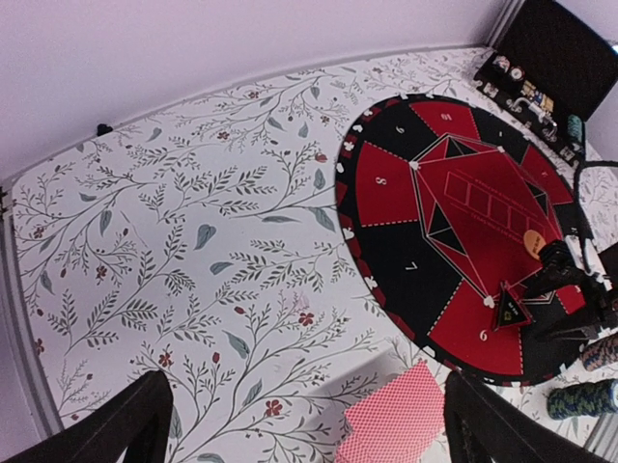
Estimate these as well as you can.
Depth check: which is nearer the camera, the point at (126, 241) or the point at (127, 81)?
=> The point at (126, 241).
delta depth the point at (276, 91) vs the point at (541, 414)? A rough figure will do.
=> 0.18 meters.
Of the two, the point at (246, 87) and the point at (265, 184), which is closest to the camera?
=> The point at (265, 184).
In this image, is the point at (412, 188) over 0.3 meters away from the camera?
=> Yep.
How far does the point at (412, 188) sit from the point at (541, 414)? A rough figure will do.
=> 0.33 meters.
